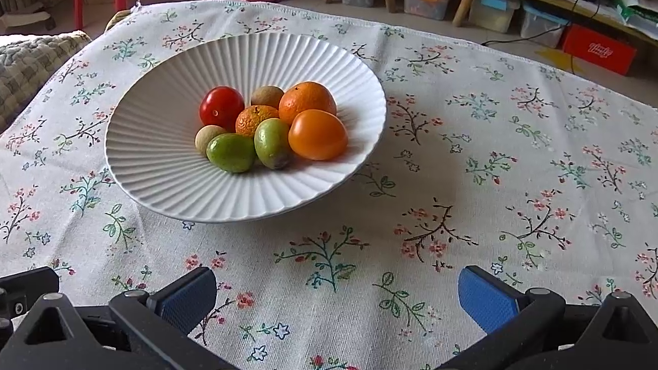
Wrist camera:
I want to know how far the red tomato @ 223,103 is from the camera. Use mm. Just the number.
266
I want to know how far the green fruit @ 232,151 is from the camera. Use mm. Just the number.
242
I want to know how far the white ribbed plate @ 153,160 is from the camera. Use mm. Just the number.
241
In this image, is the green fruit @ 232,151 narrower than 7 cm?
Yes
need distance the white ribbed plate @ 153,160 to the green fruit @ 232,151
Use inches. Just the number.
2.3
